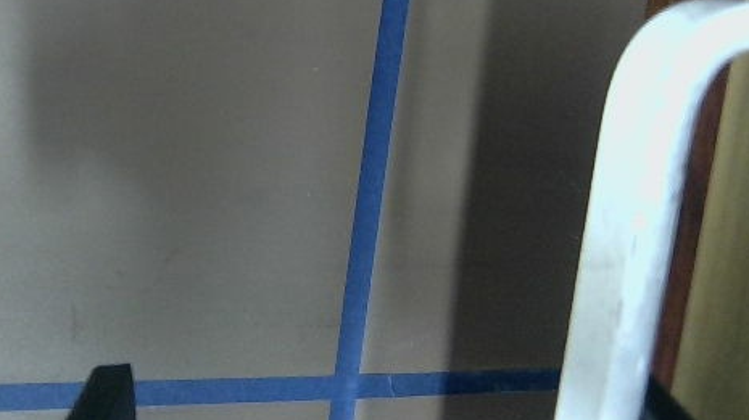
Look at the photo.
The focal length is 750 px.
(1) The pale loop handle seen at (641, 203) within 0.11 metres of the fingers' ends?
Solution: yes
